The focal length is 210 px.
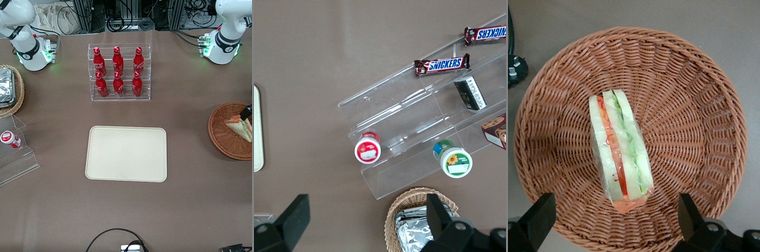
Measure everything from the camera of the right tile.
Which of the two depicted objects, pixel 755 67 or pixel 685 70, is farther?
pixel 755 67

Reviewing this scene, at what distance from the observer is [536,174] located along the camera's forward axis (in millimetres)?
275

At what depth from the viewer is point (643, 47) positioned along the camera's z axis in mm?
266

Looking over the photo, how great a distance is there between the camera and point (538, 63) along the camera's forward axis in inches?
12.13

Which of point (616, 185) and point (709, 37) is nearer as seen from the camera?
point (616, 185)

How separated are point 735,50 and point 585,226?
1.087 ft

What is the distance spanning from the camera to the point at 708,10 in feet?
1.011

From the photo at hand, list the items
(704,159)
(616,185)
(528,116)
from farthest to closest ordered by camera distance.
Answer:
(704,159)
(528,116)
(616,185)

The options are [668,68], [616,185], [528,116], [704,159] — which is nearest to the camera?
[616,185]

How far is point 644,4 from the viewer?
12.06 inches

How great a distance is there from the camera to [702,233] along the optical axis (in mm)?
100

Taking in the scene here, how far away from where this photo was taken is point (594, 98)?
0.897 ft

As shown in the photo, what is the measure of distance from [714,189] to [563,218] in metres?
0.204

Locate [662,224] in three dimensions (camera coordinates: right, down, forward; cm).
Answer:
(4.0, 13.9, 29.2)

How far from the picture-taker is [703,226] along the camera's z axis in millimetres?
106

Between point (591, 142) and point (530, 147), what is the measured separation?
7.9 centimetres

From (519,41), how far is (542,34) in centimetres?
3.5

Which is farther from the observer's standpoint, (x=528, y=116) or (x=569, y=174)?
(x=569, y=174)

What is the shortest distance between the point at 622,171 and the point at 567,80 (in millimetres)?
149

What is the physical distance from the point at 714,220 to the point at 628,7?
29.6 cm

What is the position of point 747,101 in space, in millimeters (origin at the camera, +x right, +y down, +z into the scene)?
(172, -38, 317)

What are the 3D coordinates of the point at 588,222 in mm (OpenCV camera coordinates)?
(-64, 133, 286)

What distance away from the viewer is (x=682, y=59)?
0.865 feet
